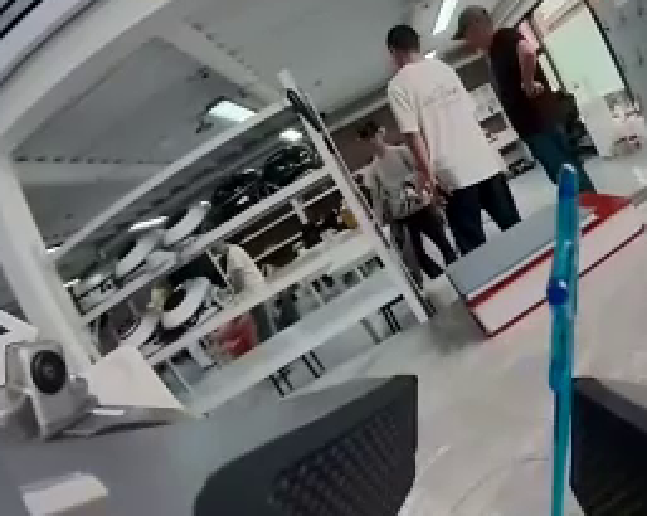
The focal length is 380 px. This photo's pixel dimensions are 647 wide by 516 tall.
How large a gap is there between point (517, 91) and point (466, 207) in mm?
796

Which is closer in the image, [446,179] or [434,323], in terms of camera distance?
[434,323]

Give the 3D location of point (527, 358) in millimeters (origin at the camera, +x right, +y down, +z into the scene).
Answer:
(201, 113, 356)

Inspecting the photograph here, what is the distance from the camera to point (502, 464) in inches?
10.58

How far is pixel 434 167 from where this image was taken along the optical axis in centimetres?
161.5

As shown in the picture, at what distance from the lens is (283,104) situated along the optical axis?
198.3 centimetres

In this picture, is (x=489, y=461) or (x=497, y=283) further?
(x=497, y=283)

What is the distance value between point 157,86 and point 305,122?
2.022 meters

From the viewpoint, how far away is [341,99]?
5071mm

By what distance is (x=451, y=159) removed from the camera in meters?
1.559

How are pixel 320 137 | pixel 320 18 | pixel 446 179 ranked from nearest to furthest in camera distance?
pixel 446 179, pixel 320 137, pixel 320 18

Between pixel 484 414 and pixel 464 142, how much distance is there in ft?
4.742

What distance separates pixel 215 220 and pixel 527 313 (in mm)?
2129

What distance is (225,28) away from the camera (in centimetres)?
283.4

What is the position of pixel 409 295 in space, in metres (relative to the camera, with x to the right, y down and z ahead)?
(0.469, 0.222, 2.164)

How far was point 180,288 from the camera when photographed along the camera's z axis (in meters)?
2.582

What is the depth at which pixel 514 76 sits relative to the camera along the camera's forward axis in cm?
170.2

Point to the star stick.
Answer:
(562, 368)
